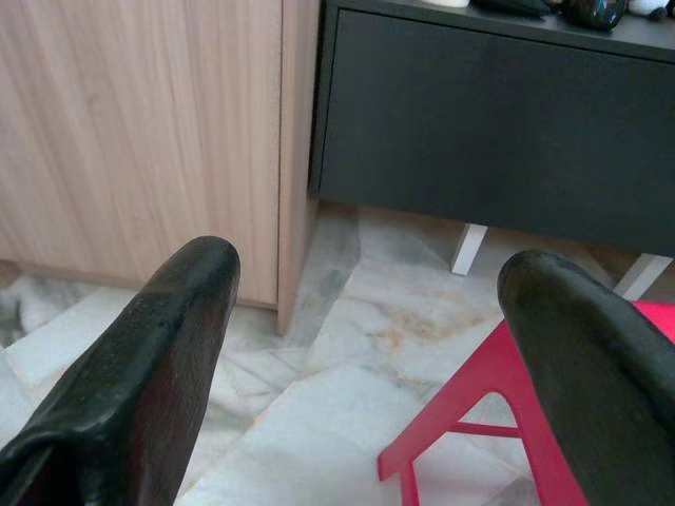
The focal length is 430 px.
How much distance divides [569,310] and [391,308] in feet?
2.868

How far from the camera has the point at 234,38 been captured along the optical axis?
47.9 centimetres

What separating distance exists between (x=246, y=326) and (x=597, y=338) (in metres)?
0.832

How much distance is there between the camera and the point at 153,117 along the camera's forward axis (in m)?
0.558

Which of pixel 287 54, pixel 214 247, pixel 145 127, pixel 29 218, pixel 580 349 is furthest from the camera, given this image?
pixel 29 218

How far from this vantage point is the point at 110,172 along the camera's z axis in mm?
625

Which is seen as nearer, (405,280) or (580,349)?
(580,349)

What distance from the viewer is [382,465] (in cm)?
67.1

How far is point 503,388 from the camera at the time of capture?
1.200 ft

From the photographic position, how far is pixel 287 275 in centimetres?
73.5

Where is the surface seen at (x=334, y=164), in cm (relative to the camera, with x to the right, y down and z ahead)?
(-0.8, -15.5, 76.7)

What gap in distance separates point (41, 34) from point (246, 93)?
246mm

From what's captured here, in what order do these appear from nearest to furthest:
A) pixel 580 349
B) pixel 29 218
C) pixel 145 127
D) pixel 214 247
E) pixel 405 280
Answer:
pixel 580 349
pixel 214 247
pixel 145 127
pixel 29 218
pixel 405 280

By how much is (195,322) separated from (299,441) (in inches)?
27.42

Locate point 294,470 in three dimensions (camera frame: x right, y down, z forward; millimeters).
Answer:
(-69, 345, 666)

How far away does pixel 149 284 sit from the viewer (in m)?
0.077

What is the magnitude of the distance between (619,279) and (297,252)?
82.6cm

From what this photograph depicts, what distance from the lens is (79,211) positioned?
26.98 inches

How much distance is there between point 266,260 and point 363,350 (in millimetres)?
283

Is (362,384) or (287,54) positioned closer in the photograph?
(287,54)

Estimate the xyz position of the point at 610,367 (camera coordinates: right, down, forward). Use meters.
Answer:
(0.042, 0.018, 0.065)

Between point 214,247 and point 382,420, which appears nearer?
point 214,247

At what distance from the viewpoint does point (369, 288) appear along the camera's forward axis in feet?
3.208
